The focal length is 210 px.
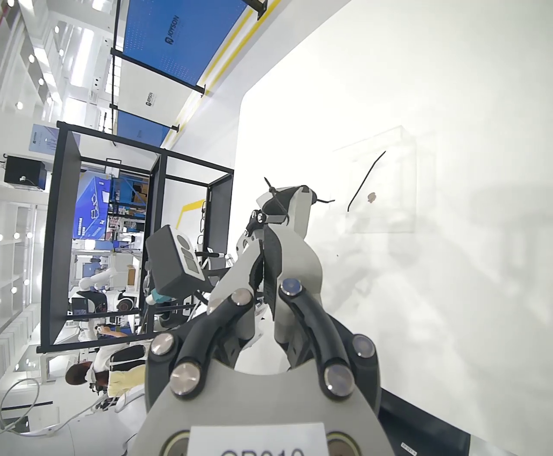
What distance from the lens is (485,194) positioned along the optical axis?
18.8 centimetres

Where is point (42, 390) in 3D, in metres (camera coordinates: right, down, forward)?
(-3.559, 2.507, 3.171)

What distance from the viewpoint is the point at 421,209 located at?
0.773 feet

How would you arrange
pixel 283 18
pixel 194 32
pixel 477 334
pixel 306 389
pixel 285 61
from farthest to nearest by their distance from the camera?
pixel 194 32 > pixel 283 18 > pixel 285 61 > pixel 477 334 > pixel 306 389

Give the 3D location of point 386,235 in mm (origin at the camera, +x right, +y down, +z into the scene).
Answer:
(159, 4, 264)

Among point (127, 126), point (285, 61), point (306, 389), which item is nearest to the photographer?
point (306, 389)

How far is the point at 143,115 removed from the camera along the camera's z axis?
3599mm

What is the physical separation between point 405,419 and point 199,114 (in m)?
3.816

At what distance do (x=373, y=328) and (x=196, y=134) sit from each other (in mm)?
3585

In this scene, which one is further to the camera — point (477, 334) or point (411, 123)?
point (411, 123)

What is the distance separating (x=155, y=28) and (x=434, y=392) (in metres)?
3.499

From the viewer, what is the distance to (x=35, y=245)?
3.751 metres

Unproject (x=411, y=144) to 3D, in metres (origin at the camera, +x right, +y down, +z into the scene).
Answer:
(0.187, -0.112, 0.248)

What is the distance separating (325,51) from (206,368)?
52.8 centimetres

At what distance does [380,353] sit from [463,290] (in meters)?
0.125

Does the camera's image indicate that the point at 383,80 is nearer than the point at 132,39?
Yes

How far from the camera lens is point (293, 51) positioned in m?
0.465

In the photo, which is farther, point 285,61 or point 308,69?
point 285,61

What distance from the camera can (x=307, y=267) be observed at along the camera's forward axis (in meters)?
0.094

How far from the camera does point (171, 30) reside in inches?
87.20

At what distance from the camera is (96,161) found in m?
1.046

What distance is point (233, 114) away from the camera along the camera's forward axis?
2217mm

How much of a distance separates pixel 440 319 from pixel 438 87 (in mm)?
270
